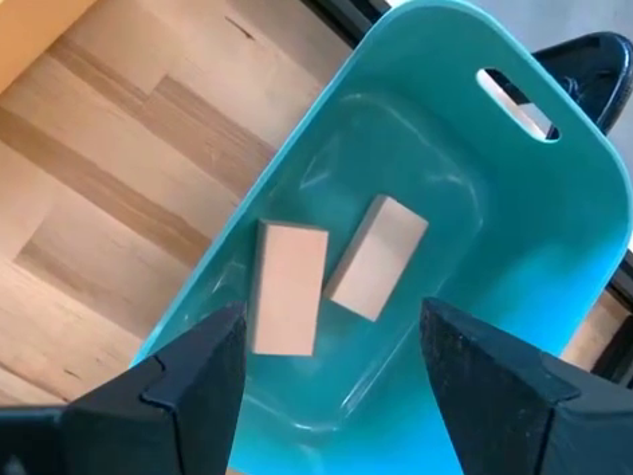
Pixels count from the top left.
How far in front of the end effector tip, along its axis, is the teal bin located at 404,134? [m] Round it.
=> 0.14m
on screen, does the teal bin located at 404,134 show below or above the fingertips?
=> Above
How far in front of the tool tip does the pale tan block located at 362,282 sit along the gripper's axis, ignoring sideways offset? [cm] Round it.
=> 11cm
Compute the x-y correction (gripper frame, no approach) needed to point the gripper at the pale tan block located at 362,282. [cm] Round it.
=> Right by 2cm and down by 4cm
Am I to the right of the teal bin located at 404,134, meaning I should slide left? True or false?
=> False
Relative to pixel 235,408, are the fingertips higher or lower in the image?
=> Higher
